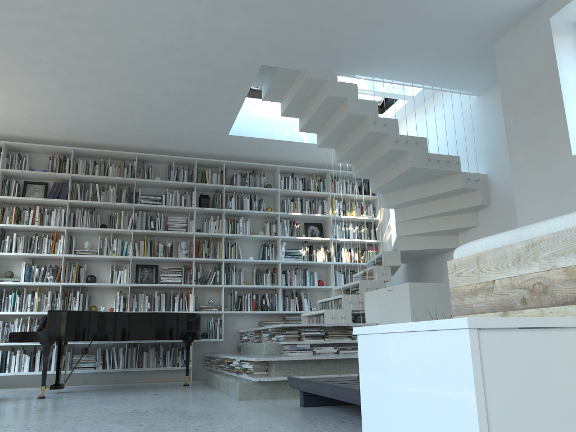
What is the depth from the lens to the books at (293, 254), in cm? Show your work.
Edges: (285, 254), (301, 254)
True span parallel to the image plane ≈ 25.9 cm
Span in pixels = 301 - 285 = 16 px
Focal length ≈ 500 px
Distance from the camera = focal length × true span / span in pixels = 500 × 25.9 / 16 = 809.4 cm
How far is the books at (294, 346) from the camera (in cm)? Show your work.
Edges: (282, 346), (310, 346)
True span parallel to the image plane ≈ 28.0 cm
Span in pixels = 310 - 282 = 28 px
Distance from the camera = focal length × true span / span in pixels = 500 × 28.0 / 28 = 500.0 cm
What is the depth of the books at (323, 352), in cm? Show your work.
Edges: (313, 352), (337, 352)
True span parallel to the image plane ≈ 24.8 cm
Span in pixels = 337 - 313 = 24 px
Distance from the camera = focal length × true span / span in pixels = 500 × 24.8 / 24 = 516.7 cm
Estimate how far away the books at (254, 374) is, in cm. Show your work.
Edges: (243, 374), (268, 373)
True span parallel to the image plane ≈ 22.4 cm
Span in pixels = √((268 - 243)² + (374 - 373)²) = 25 px
Distance from the camera = focal length × true span / span in pixels = 500 × 22.4 / 25 = 448.0 cm
